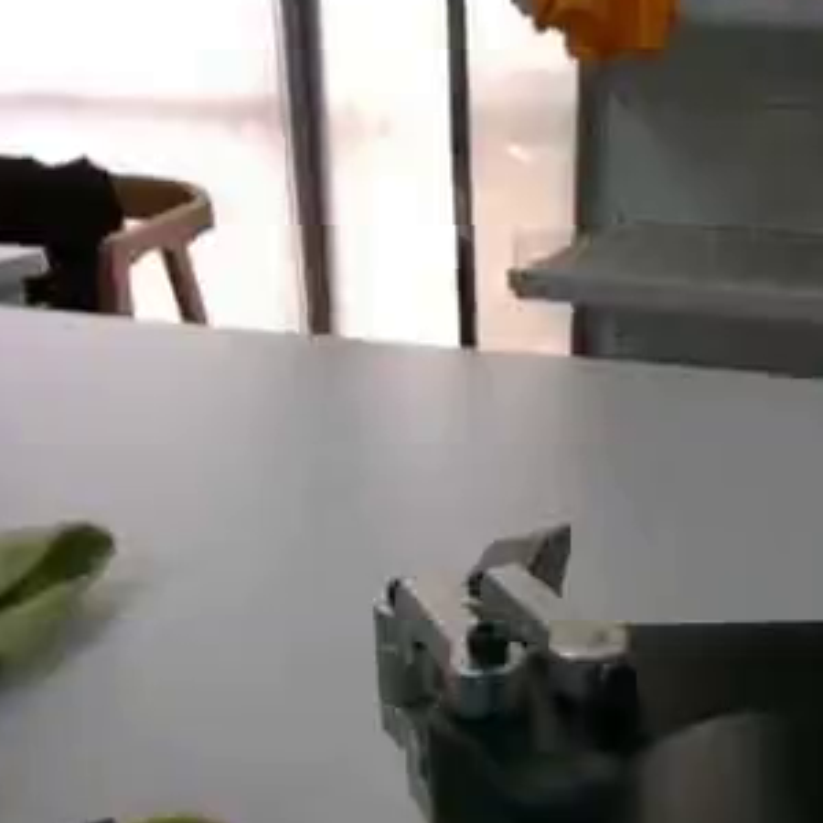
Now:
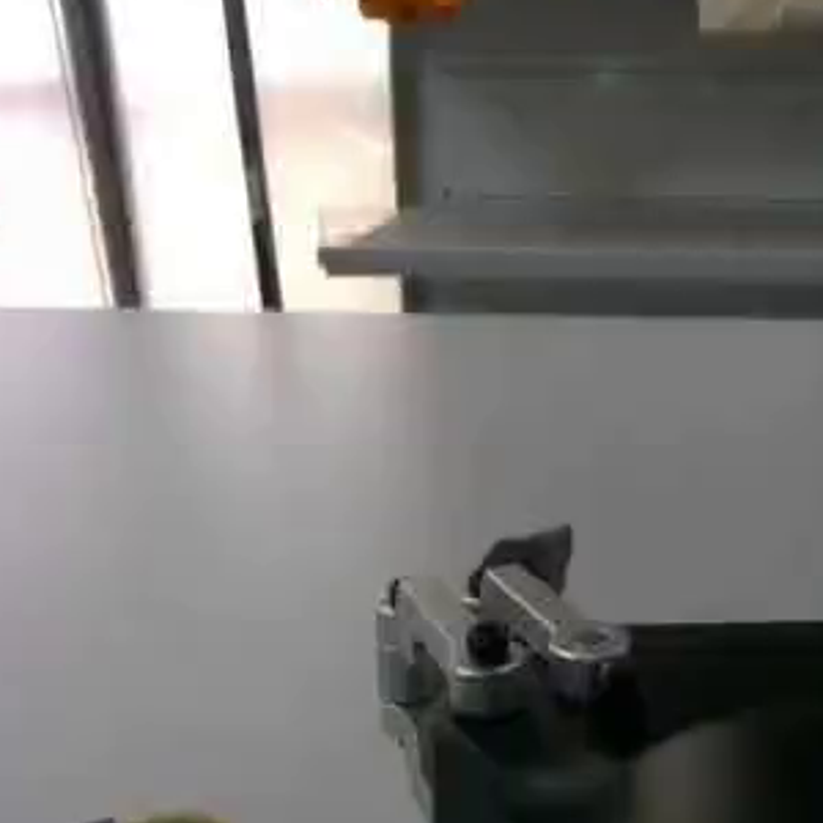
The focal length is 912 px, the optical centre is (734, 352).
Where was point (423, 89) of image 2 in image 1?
[605, 117]
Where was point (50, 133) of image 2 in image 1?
[266, 141]
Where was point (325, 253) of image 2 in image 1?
[513, 275]
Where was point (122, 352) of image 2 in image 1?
[379, 385]
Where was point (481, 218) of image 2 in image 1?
[658, 248]
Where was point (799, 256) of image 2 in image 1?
out of view
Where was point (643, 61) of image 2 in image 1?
out of view
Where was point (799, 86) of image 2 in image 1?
out of view
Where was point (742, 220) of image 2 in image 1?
out of view
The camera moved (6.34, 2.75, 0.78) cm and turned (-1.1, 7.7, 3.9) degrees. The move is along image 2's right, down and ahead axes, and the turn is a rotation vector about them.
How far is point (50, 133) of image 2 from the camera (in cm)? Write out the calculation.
Same point in image 1: (266, 141)
Lens distortion: too large to triangulate
Estimated depth ≈ 176.5 cm
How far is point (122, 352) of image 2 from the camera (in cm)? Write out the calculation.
Same point in image 1: (379, 385)
Lens distortion: too large to triangulate
Estimated depth ≈ 52.9 cm
